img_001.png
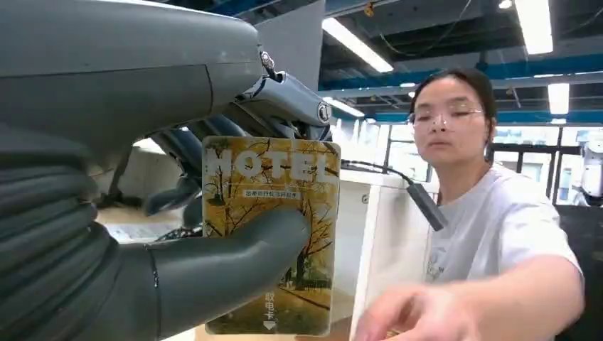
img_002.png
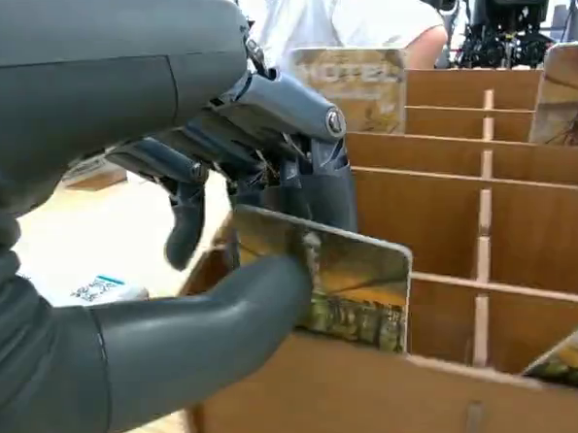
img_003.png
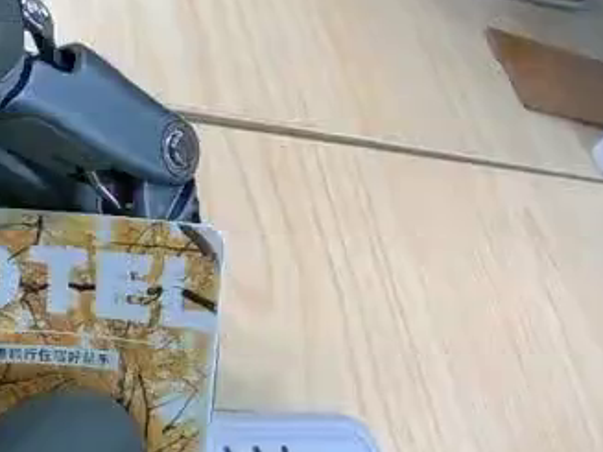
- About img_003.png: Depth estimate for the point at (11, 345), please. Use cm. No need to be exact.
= 12
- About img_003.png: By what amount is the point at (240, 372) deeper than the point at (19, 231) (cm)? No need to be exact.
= 10
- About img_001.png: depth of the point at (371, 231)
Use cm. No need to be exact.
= 38
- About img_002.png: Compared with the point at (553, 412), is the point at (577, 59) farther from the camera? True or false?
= True.
